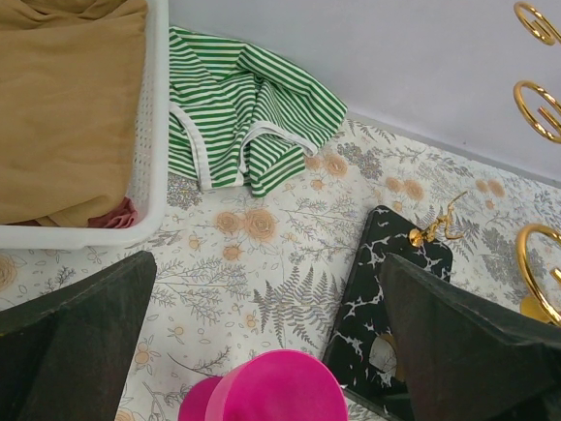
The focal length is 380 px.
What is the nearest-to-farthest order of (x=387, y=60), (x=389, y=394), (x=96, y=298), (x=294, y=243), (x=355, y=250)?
(x=96, y=298) → (x=389, y=394) → (x=294, y=243) → (x=355, y=250) → (x=387, y=60)

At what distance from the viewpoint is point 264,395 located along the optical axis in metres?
0.300

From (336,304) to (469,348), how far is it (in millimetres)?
389

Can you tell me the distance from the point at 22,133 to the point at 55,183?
0.276ft

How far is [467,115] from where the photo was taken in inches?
26.73

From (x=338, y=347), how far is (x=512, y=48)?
497mm

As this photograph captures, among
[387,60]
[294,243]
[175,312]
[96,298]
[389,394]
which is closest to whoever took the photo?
[96,298]

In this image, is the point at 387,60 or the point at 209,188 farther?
the point at 387,60

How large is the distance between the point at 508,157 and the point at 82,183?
79.1 centimetres

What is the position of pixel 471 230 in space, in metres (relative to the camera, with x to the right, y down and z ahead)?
(0.318, 0.034, 0.630)

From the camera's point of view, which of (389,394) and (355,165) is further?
(355,165)

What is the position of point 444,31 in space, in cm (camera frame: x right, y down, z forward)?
(23.0, -25.2, 53.2)

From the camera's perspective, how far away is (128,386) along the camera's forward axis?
33.5cm

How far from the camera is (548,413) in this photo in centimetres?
6.2

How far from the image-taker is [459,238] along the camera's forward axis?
1.996 feet

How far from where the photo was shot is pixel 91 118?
0.378 metres

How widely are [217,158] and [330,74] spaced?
251 millimetres

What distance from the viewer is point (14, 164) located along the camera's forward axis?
1.054 feet

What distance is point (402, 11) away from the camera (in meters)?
0.506

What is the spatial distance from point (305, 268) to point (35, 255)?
0.292 m

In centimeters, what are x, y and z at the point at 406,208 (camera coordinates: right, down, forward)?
(19.7, -0.3, 59.3)

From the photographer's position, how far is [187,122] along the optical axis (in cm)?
47.5

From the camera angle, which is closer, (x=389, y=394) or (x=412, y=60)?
(x=389, y=394)
